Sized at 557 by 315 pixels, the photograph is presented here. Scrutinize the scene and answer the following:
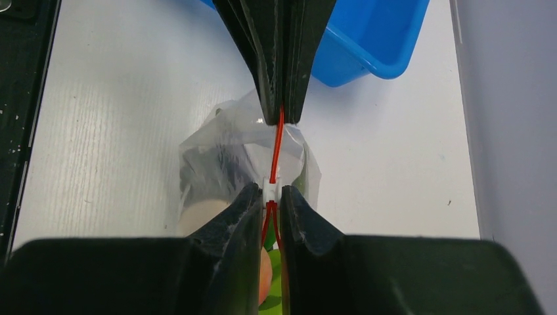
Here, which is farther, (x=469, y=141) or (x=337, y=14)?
(x=469, y=141)

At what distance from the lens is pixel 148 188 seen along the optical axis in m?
0.339

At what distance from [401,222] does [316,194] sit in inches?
6.48

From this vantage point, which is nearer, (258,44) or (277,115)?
(258,44)

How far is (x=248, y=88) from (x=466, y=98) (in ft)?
1.550

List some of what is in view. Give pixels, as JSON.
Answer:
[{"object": "orange-red fruit", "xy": [263, 275]}, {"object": "red strip", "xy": [278, 147]}]

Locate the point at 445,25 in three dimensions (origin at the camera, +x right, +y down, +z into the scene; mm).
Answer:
(365, -282, 606)

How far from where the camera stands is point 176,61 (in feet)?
1.244

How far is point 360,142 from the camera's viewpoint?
1.530 feet

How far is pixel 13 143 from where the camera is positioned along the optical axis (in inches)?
11.77

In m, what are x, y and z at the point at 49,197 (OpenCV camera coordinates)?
(-0.245, 0.044, 0.303)

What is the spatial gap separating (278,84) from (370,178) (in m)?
0.373

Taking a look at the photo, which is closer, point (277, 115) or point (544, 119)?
point (277, 115)

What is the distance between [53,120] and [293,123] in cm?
31.4

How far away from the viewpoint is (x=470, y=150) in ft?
1.844

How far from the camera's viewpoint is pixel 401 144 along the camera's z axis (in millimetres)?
497

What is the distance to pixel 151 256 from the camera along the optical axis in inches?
1.29

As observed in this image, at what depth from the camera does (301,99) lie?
0.436 ft
